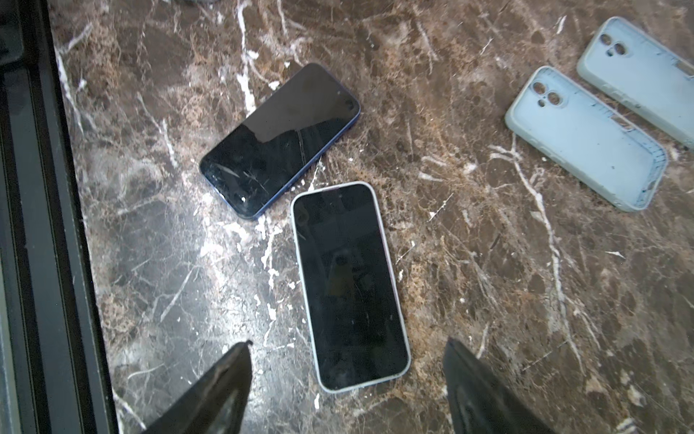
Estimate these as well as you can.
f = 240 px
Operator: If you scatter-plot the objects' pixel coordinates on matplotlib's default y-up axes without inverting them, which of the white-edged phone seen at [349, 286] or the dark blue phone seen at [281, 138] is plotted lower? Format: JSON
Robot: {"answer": "the dark blue phone"}
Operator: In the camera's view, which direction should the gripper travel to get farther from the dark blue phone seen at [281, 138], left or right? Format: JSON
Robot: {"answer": "right"}
